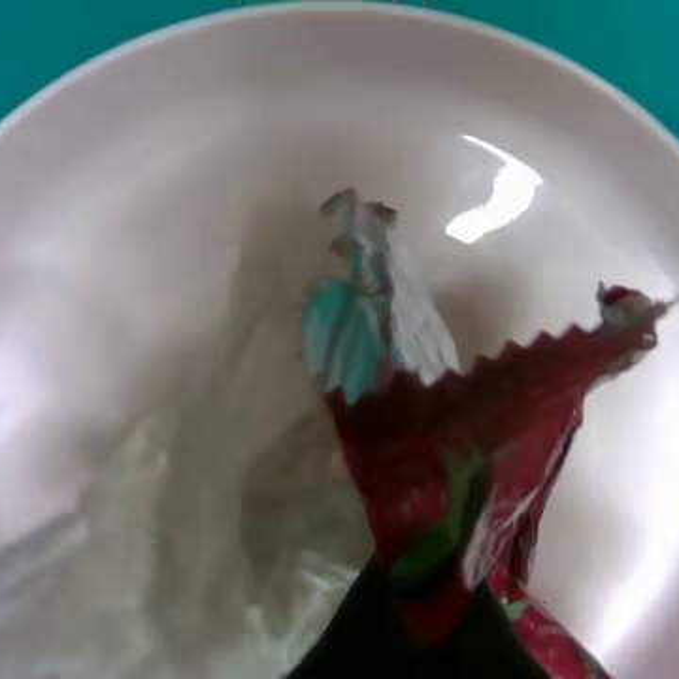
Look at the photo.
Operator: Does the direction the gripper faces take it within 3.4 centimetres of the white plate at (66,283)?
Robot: no
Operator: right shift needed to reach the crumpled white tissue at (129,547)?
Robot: no
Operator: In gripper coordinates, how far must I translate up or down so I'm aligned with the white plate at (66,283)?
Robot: up: 2.8 centimetres
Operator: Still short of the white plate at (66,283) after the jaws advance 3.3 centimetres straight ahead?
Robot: yes
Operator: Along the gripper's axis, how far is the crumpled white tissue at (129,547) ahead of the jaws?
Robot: 2.8 centimetres
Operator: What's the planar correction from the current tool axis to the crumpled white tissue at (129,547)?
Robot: left: 6.4 centimetres / down: 2.6 centimetres
